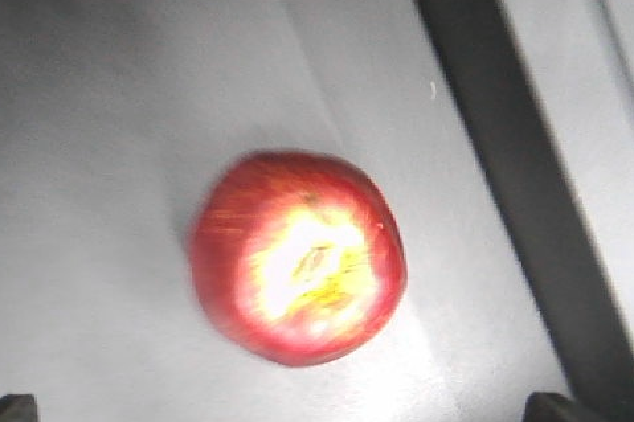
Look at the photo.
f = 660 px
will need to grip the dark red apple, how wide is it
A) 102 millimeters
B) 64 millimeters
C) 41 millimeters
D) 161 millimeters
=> B
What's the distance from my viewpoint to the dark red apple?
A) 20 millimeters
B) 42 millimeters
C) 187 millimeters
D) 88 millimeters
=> C
